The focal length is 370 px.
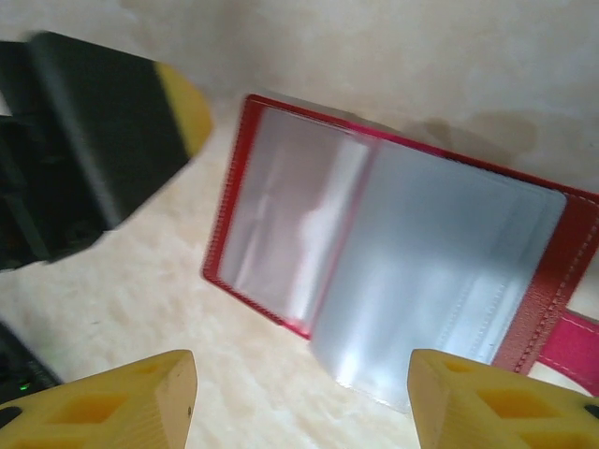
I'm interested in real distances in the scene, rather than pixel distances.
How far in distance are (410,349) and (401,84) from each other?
111 mm

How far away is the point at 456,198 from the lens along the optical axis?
0.14m

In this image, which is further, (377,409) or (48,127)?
(377,409)

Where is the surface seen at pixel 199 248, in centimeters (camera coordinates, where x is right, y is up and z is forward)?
(-5.9, -1.2, 21.9)

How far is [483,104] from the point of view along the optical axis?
0.450 ft

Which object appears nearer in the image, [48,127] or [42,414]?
[42,414]

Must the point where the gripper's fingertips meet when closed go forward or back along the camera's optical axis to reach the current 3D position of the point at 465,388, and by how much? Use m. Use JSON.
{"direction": "back", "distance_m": 0.024}

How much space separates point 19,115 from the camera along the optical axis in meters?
0.10

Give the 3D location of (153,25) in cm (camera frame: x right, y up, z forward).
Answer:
(-8.9, 12.4, 22.2)

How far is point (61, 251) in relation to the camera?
11.2cm

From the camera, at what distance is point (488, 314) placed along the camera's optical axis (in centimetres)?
13.9

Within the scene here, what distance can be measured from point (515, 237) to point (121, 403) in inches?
5.17

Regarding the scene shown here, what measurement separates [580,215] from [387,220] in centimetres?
6.8

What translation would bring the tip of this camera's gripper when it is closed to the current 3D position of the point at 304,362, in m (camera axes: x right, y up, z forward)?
(0.002, -0.034, 0.097)

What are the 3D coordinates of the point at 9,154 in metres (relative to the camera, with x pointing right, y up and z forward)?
(-0.082, 0.021, 0.103)

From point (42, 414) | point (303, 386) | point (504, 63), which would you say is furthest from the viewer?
point (303, 386)

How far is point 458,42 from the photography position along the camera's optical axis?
139 mm

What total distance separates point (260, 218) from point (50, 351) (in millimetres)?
270

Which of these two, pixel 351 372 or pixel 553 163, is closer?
pixel 553 163

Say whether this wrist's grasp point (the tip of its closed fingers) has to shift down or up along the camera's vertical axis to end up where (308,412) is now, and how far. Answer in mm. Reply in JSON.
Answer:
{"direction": "down", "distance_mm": 61}

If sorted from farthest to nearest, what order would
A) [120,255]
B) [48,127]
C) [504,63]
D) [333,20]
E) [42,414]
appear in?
[120,255]
[333,20]
[504,63]
[48,127]
[42,414]

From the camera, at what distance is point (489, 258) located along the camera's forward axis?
13.6 centimetres

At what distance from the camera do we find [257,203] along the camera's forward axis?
0.19m

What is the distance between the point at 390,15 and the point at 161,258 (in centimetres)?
18.8

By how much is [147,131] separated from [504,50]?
0.427ft

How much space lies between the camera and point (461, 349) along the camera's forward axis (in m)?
0.14

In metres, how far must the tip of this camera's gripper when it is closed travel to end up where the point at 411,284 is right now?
0.08
